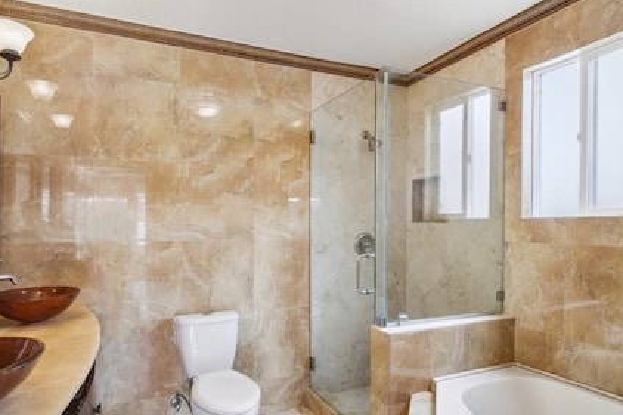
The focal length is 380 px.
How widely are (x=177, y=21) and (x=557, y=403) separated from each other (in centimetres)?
283

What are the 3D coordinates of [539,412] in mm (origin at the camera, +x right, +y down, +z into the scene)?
(1113, 1018, 1921)

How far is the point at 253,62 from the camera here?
263 centimetres

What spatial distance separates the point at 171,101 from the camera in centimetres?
235

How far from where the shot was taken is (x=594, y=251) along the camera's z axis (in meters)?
1.92

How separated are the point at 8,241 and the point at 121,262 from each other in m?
0.58

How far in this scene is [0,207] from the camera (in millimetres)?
1922

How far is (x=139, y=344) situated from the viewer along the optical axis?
86.4 inches

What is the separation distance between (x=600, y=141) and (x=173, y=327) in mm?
2512

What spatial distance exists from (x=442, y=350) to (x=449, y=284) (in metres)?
0.59

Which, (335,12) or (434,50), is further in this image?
(434,50)

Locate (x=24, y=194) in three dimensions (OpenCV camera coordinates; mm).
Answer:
(-1564, -69, 1971)

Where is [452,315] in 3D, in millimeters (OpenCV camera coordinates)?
(805, 633, 2259)

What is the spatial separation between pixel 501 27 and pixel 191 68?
1851 mm

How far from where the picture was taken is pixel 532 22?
2.27 metres

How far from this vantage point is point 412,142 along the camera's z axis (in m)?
2.83

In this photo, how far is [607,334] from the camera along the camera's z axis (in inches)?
72.7

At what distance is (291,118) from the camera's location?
9.00 feet

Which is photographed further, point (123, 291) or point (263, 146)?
point (263, 146)

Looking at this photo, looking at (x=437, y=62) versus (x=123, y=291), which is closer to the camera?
(x=123, y=291)

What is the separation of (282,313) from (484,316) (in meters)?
1.26
